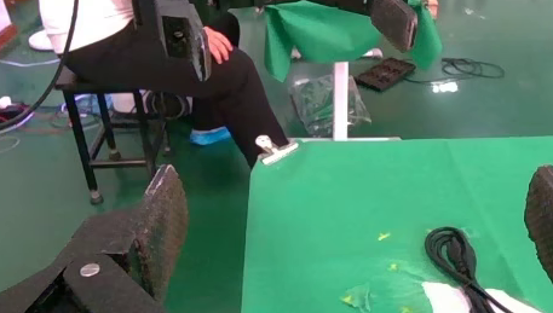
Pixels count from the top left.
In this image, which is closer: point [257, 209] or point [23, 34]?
point [257, 209]
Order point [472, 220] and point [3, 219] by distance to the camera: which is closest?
point [472, 220]
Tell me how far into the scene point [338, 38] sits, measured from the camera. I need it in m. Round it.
1.7 m
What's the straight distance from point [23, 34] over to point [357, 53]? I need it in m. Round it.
2.3 m
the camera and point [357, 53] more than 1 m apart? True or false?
true
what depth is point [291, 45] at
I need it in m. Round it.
1.9 m
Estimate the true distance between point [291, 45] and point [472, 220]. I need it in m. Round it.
1.2 m
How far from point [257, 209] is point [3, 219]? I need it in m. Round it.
1.5 m
